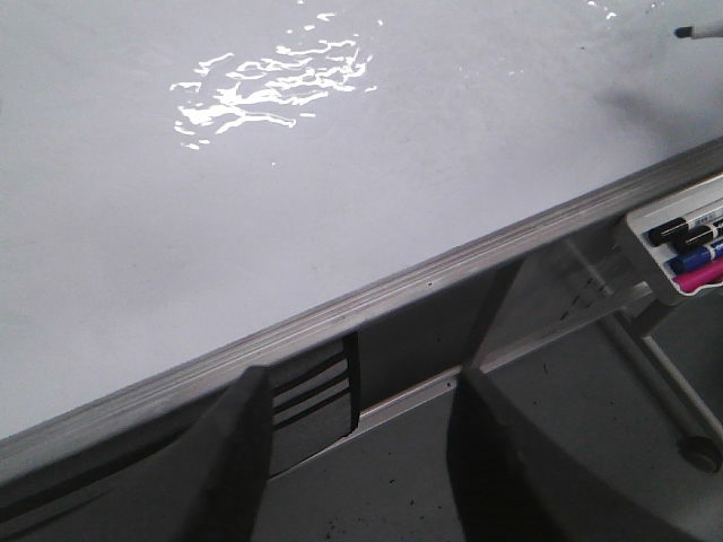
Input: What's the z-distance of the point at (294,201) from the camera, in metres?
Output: around 0.261 m
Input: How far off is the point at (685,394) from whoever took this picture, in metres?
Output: around 1.052 m
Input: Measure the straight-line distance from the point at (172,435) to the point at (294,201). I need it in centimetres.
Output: around 14.2 cm
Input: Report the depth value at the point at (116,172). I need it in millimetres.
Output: around 229 mm
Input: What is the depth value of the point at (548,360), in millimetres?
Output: around 1174 mm
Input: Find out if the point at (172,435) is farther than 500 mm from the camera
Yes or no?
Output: no
